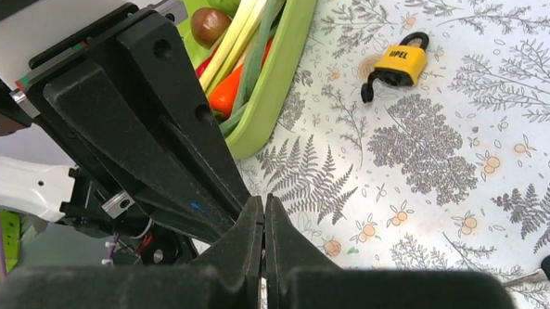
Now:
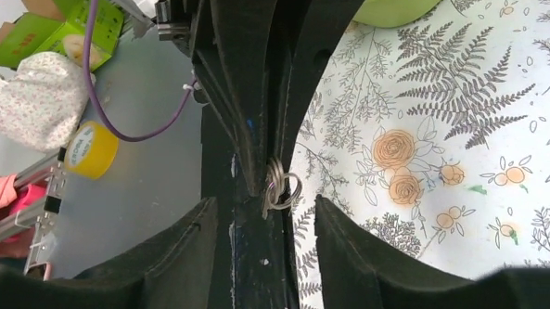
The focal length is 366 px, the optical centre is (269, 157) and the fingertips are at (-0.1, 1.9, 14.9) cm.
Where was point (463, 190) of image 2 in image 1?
[344, 256]
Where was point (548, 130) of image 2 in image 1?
[373, 191]
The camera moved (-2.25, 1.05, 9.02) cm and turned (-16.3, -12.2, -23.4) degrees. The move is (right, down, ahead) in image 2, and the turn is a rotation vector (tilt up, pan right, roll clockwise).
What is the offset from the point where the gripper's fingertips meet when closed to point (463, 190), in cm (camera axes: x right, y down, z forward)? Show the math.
In image 1: (344, 256)
Lens distortion: small
Corrected for the turn = (344, 256) rotated by (16.3, 12.2, 23.4) degrees = (396, 192)
Parallax in x = 396 - 463 = -67 px
Pixels from centre = 396 - 269 = 127 px
Depth = (focal length · move right - pixels from centre · move ahead) / parallax = (366 · (-2.25) - 127 · 9.02) / (-67) = (-823.5 - 1145.54) / (-67) = -1969.04 / (-67) = 29.4 cm
Right of the camera = (x - centre x) · depth / focal length = (463 - 269) · 29.4 / 366 = 15.6 cm
Down from the camera = (y - centre y) · depth / focal length = (190 - 157) · 29.4 / 366 = 2.7 cm
Offset = (right, down, depth) - fingertips = (15.6, 2.7, 29.4) - (-0.1, 1.9, 14.9) = (15.7, 0.8, 14.5) cm
Between the fingers? no
